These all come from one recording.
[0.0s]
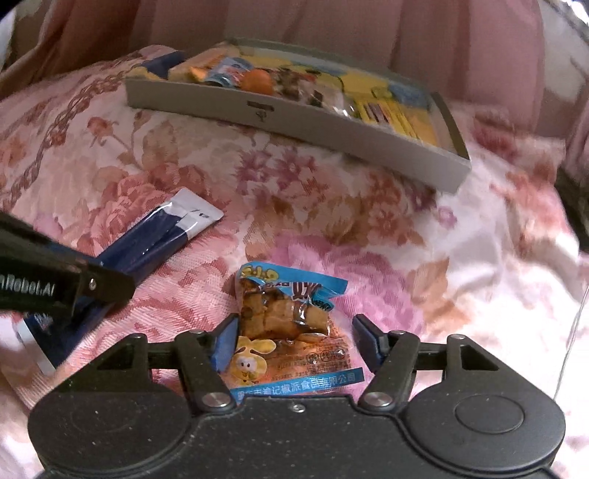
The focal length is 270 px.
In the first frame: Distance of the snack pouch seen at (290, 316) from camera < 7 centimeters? no
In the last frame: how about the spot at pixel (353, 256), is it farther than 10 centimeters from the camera yes
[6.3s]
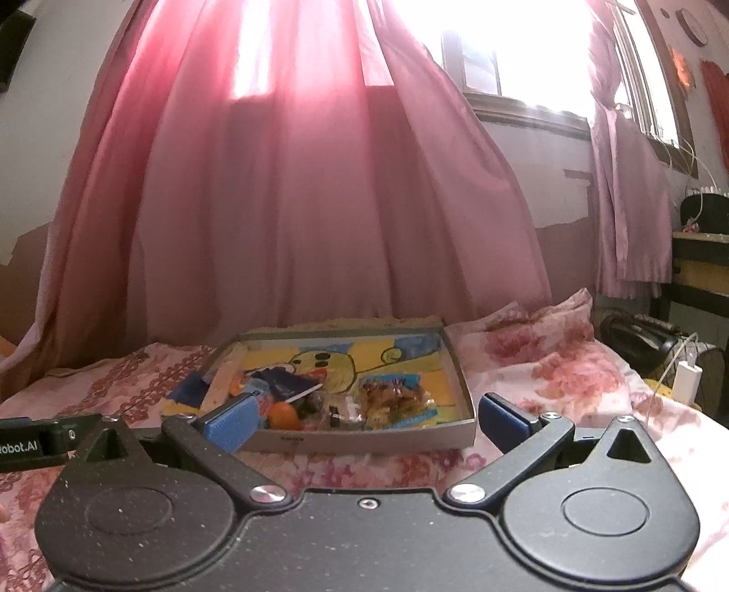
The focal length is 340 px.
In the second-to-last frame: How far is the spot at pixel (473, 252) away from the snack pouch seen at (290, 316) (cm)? 18.8 centimeters or so.
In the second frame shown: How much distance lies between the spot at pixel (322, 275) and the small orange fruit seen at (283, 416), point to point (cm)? Around 40.7 centimeters.
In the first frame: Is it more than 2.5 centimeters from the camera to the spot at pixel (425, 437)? yes
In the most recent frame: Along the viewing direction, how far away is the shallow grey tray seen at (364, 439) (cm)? Around 31.6 centimeters.
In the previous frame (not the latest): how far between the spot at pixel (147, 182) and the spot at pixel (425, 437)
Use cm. My estimate is 24.9 centimeters.
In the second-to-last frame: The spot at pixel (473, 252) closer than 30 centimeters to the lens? yes
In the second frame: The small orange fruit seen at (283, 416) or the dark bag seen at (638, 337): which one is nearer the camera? The small orange fruit sits closer.
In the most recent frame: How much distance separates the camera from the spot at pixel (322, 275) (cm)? The depth is 69.2 centimeters.
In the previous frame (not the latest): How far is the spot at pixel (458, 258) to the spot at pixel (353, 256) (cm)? roughly 9.8 centimeters
